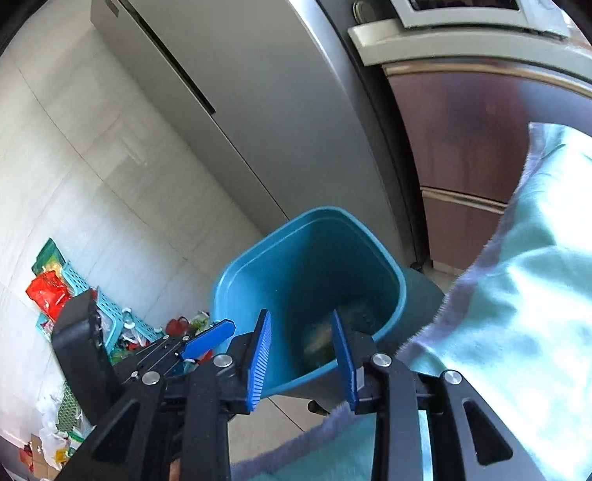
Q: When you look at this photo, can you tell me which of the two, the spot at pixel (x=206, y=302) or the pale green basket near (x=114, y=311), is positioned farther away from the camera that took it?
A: The spot at pixel (x=206, y=302)
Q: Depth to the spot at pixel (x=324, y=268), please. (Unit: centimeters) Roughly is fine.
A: 31 centimeters
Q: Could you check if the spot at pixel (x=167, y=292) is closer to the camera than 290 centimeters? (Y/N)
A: Y
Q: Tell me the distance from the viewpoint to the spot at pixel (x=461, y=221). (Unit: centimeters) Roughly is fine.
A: 53 centimeters
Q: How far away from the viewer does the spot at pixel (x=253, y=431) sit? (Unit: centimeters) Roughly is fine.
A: 75 centimeters
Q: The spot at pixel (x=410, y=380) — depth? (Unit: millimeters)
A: 61 millimeters
